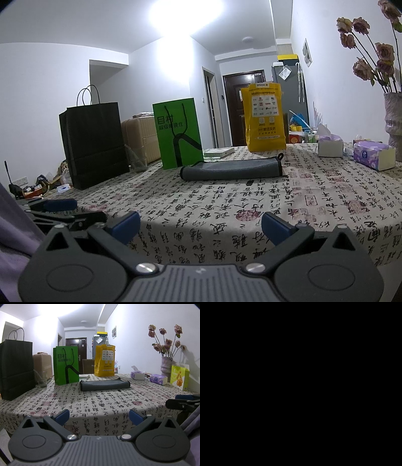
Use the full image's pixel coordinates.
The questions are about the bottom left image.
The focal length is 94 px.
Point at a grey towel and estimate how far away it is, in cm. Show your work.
Location: (105, 385)
Opposite edges: (80, 386), (130, 382)
Apparent size = sqrt((130 - 80)^2 + (386 - 382)^2) = 50 px
True size: about 29.2 cm
Depth = focal length * true size / apparent size = 94 * 29.2 / 50 = 54.9 cm
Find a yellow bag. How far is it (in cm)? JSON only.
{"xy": [104, 360], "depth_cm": 82.4}
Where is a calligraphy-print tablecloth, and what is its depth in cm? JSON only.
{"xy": [100, 401], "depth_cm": 37.9}
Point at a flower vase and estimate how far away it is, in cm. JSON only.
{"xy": [166, 367], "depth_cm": 68.4}
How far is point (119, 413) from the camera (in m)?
0.292
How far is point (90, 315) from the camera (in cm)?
284.8
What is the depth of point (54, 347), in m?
2.880
